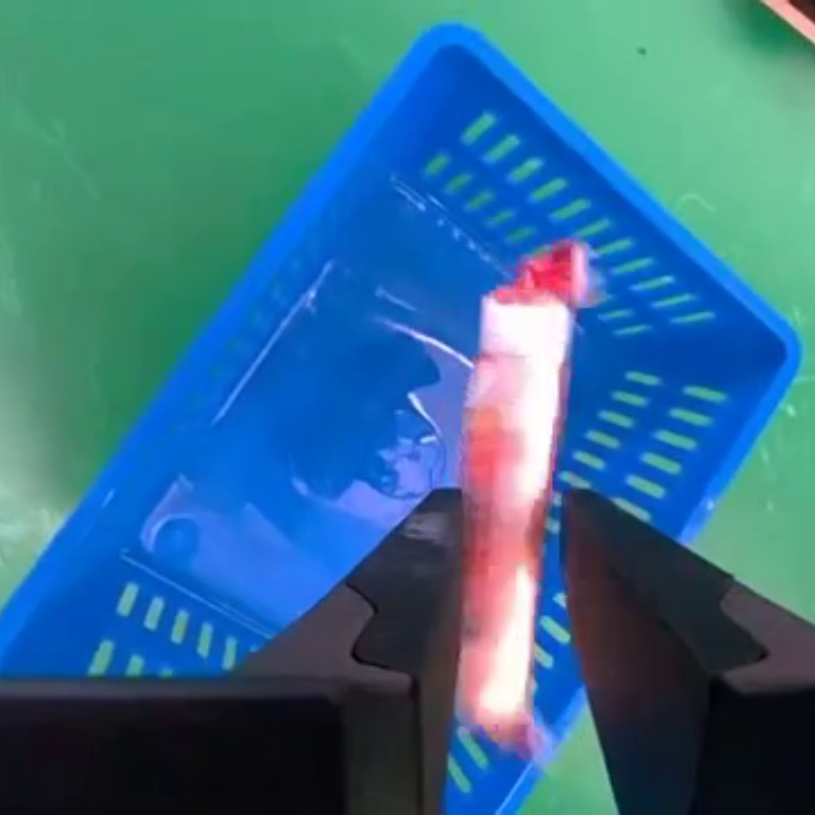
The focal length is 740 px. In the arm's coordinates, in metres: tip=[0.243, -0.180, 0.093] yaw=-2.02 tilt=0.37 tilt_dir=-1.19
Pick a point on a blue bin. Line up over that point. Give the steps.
Blue bin: at (415, 431)
Where the gripper would land: (531, 533)
Gap right in the picture ≈ 0.003 m
Gap up in the picture ≈ 0.003 m
Picture right, in the arm's axes = (cos(yaw), sin(yaw)) = (cos(-2.02), sin(-2.02)) = (-0.434, -0.901)
Picture up, in the arm's axes = (-sin(yaw), cos(yaw)) = (0.901, -0.434)
Move = gap right × picture right + gap up × picture up = 0.003 × (-0.434, -0.901) + 0.003 × (0.901, -0.434) = (0.001, -0.004) m
Target = tip + move = (0.243, -0.180) + (0.001, -0.004) = (0.244, -0.184) m
Distance to move = √(0.001² + (-0.004)²) = 0.004 m
Lined up before the move (within 0.02 m)? 0.004 < 0.02, so yes
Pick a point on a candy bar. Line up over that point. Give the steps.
Candy bar: at (510, 490)
Where the gripper would land: (531, 533)
Gap right in the picture ≈ -0.006 m
Gap up in the picture ≈ 0.008 m
Picture right, in the arm's axes = (cos(yaw), sin(yaw)) = (cos(-2.02), sin(-2.02)) = (-0.434, -0.901)
Picture up, in the arm's axes = (-sin(yaw), cos(yaw)) = (0.901, -0.434)
Move = gap right × picture right + gap up × picture up = -0.006 × (-0.434, -0.901) + 0.008 × (0.901, -0.434) = (0.010, 0.002) m
Target = tip + move = (0.243, -0.180) + (0.010, 0.002) = (0.253, -0.178) m
Distance to move = √(0.010² + 0.002²) = 0.010 m
Lined up before the move (within 0.02 m)? 0.010 < 0.02, so yes
